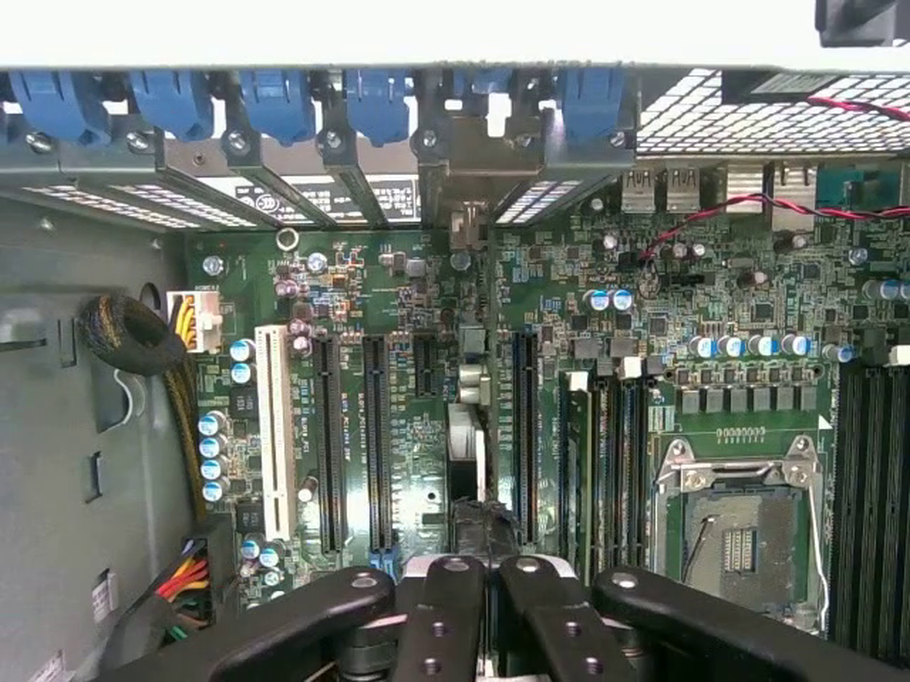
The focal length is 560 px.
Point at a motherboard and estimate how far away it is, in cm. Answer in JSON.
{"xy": [640, 405], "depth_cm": 23.4}
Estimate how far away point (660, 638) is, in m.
0.09
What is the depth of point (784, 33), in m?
0.08
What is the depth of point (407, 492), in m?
0.24
